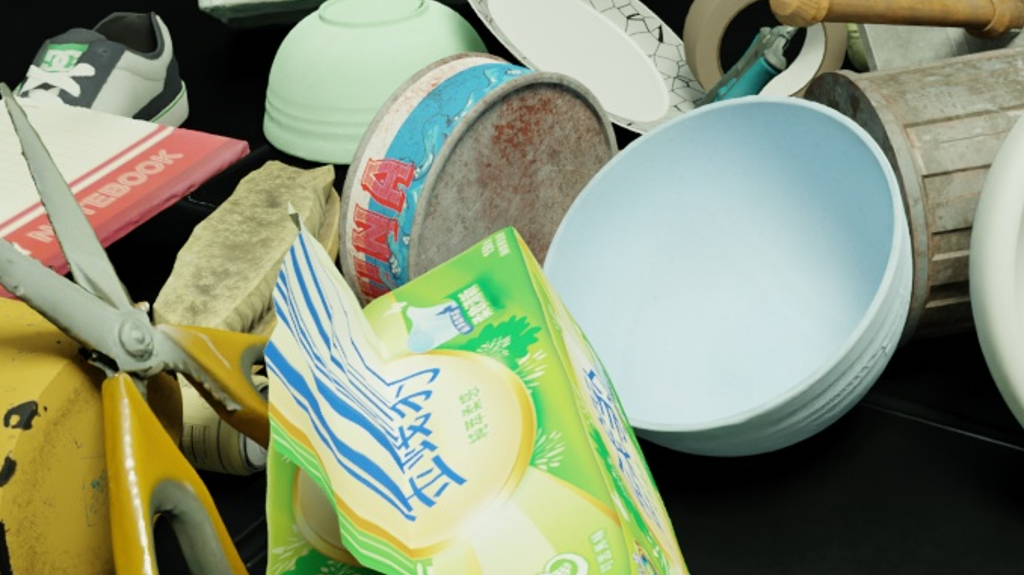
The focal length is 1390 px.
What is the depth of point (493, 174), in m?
0.57
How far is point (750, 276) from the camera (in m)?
0.51
